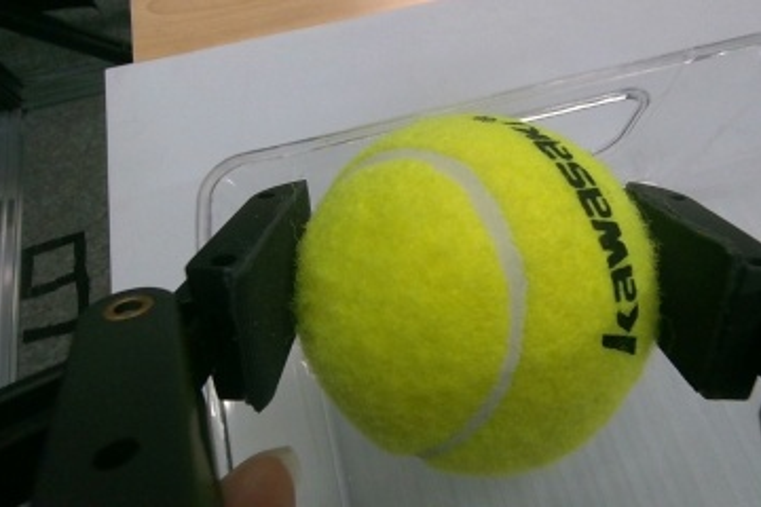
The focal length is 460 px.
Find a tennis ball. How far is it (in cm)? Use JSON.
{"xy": [476, 305], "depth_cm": 7.4}
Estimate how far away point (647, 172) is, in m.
0.187
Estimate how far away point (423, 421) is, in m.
0.079
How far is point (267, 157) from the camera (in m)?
0.109
